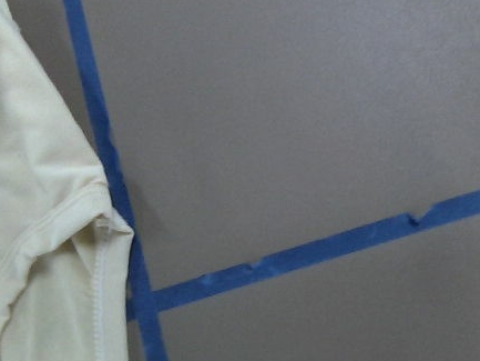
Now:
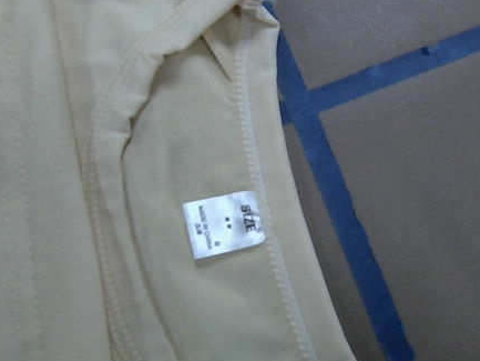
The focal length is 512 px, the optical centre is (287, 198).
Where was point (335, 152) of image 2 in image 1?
[167, 351]
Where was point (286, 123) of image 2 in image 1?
[131, 320]
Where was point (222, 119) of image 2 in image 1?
[80, 312]
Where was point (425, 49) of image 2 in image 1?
[248, 264]
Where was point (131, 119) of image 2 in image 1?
[10, 305]
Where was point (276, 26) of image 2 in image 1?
[130, 233]
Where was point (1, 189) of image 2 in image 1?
out of view
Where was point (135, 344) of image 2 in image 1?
out of view
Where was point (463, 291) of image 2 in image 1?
out of view
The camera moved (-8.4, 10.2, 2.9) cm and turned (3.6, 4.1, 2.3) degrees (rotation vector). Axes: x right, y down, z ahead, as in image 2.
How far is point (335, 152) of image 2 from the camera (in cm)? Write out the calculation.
Same point in image 1: (167, 351)
Lens distortion: small
Corrected for the turn = (167, 351) rotated by (-3.6, -4.1, -2.3) degrees = (132, 396)
Disparity in y = 396 − 152 = 244 px
Pixels from centre = 396 − 198 = 198 px
Depth = (focal length × move down − pixels from centre × move ahead) / disparity = (512 × 10.2 − 198 × 2.9) / 244 = (5222.4 − 574.2) / 244 = 4648.2 / 244 = 19.1 cm
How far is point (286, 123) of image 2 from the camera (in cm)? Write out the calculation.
Same point in image 1: (131, 320)
Lens distortion: small
Corrected for the turn = (131, 320) rotated by (-3.6, -4.1, -2.3) degrees = (93, 365)
Disparity in y = 365 − 123 = 242 px
Pixels from centre = 365 − 198 = 167 px
Depth = (focal length × move down − pixels from centre × move ahead) / disparity = (512 × 10.2 − 167 × 2.9) / 242 = (5222.4 − 484.3) / 242 = 4738.1 / 242 = 19.6 cm
